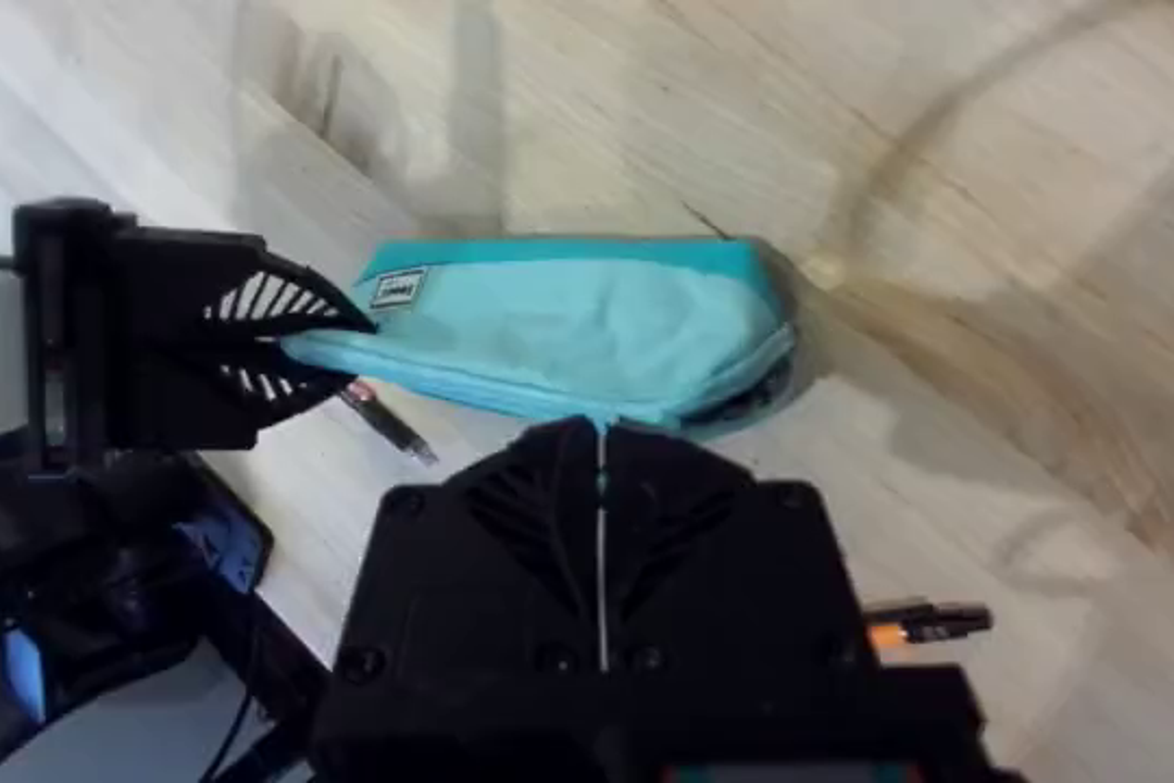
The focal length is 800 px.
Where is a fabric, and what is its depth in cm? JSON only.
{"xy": [612, 329], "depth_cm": 29.3}
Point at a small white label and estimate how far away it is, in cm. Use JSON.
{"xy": [398, 283], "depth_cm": 36.5}
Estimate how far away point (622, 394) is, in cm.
26.7
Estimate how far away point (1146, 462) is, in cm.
27.0
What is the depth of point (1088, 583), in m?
0.291
